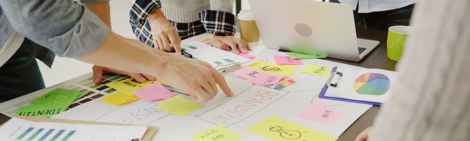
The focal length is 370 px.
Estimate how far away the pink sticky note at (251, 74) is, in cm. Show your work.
Endpoints: (234, 71), (265, 81)
Physical size ≈ 9.8 cm
Size in pixels = sqrt((265 - 234)^2 + (81 - 71)^2) = 33 px
Depth = focal length * physical size / size in pixels = 370 * 9.8 / 33 = 109.9 cm
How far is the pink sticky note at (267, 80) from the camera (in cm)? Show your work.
Endpoints: (252, 79), (281, 79)
Physical size ≈ 8.4 cm
Size in pixels = 281 - 252 = 29 px
Depth = focal length * physical size / size in pixels = 370 * 8.4 / 29 = 107.2 cm
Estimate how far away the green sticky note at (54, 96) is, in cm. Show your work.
Endpoints: (29, 102), (86, 93)
Physical size ≈ 14.9 cm
Size in pixels = sqrt((86 - 29)^2 + (102 - 93)^2) = 58 px
Depth = focal length * physical size / size in pixels = 370 * 14.9 / 58 = 95.1 cm
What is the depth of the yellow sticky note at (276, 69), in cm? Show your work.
Endpoints: (248, 65), (294, 71)
Physical size ≈ 14.8 cm
Size in pixels = sqrt((294 - 248)^2 + (71 - 65)^2) = 46 px
Depth = focal length * physical size / size in pixels = 370 * 14.8 / 46 = 119.0 cm
